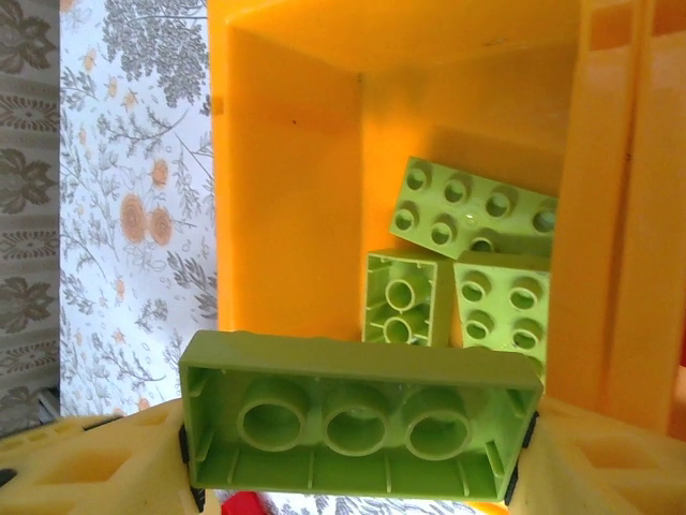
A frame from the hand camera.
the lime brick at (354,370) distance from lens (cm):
8
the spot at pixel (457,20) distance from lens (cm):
13
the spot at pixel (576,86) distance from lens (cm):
8
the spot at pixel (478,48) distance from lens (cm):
16
